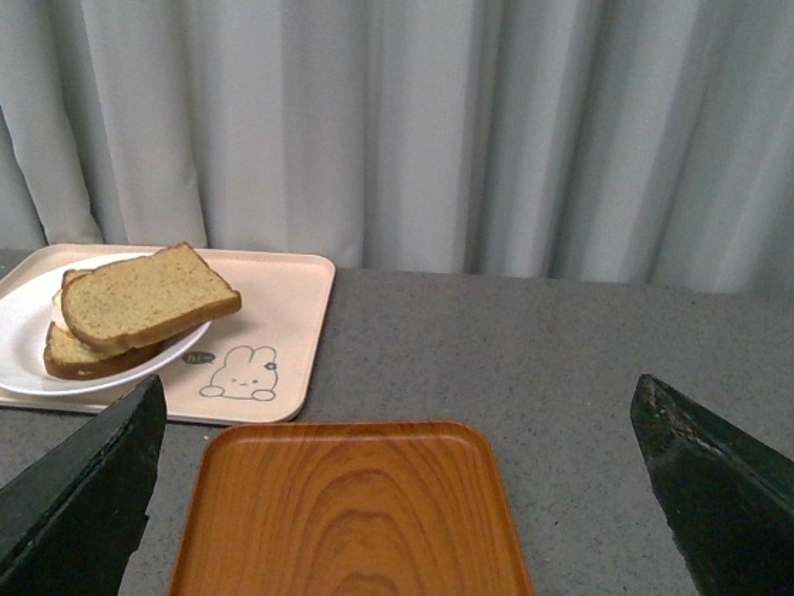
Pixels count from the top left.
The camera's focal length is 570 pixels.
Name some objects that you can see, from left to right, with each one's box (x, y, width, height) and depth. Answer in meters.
bread slice: [43, 323, 116, 57]; 0.497 m
bread slice: [61, 243, 181, 110]; 0.511 m
brown wooden tray: [169, 421, 363, 175]; 0.404 m

